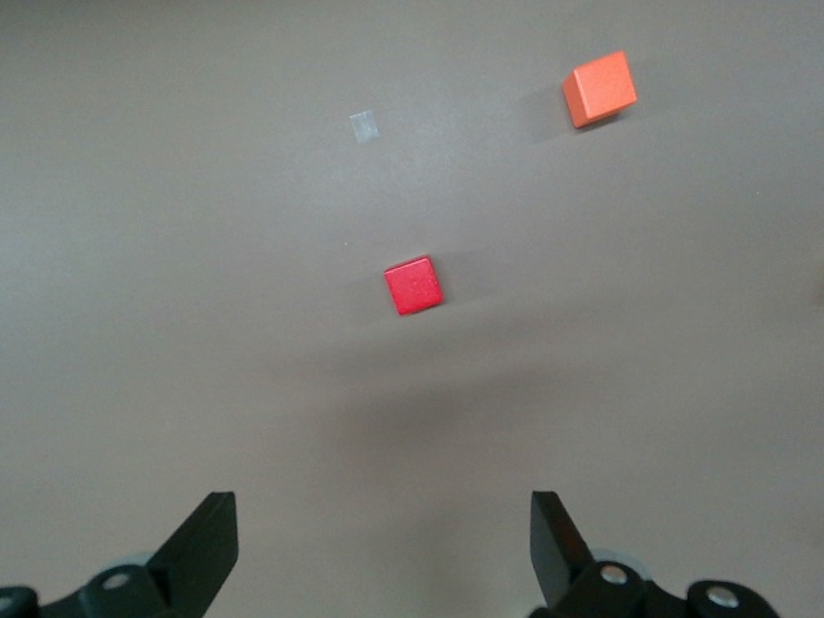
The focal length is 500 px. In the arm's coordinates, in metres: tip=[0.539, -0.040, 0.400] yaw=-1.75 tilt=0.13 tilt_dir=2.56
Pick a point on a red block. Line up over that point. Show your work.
Red block: pixel (413, 283)
Going straight down, the gripper lands at: (423, 303)
Error right in the image ≈ -0.010 m
Error up in the image ≈ 0.021 m
Image right, in the arm's axes = (cos(yaw), sin(yaw)) = (cos(-1.75), sin(-1.75)) = (-0.178, -0.984)
Image up, in the arm's axes = (-sin(yaw), cos(yaw)) = (0.984, -0.178)
Move = error right × image right + error up × image up = -0.010 × (-0.178, -0.984) + 0.021 × (0.984, -0.178) = (0.022, 0.006) m
Target = tip + move = (0.539, -0.040) + (0.022, 0.006) = (0.561, -0.034) m
Distance to move = √(0.022² + 0.006²) = 0.023 m
Already lined up (within 0.02 m)? 0.023 ≥ 0.02, so no
